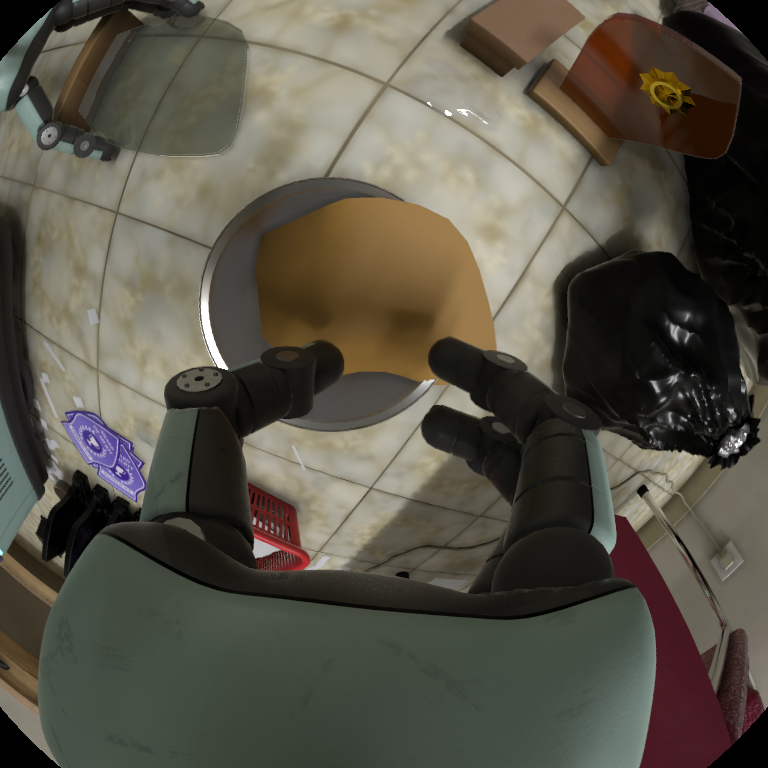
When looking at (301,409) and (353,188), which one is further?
(353,188)

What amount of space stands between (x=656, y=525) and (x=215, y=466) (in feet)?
3.691

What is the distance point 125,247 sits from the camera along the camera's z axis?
20.4cm

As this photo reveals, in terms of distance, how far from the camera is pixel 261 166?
19.3 cm

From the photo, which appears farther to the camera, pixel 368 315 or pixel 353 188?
pixel 368 315

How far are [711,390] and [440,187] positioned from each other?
12.60 inches

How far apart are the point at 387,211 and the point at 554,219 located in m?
0.189

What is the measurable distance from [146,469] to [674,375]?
2.158 ft

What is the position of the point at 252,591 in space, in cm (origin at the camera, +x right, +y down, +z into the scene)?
(-1.6, 2.5, 2.8)

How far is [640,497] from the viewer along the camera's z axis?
0.528m

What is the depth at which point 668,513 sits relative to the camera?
57.7 cm

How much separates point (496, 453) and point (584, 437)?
1.99 inches

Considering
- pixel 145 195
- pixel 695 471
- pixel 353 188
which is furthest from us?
pixel 695 471

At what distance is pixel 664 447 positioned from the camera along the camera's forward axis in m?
0.234

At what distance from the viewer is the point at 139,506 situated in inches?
15.53

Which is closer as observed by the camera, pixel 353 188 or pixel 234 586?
pixel 234 586

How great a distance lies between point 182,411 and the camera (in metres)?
0.075

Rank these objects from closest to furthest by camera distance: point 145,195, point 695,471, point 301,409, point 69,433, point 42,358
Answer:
point 301,409 → point 145,195 → point 42,358 → point 69,433 → point 695,471

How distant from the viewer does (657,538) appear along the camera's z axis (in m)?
0.573

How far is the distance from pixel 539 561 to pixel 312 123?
0.293m

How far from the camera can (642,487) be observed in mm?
490

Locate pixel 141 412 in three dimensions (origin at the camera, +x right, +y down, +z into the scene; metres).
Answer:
(-0.310, 0.036, 0.299)

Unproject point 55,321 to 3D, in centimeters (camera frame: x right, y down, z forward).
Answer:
(-43.1, -8.2, 22.0)
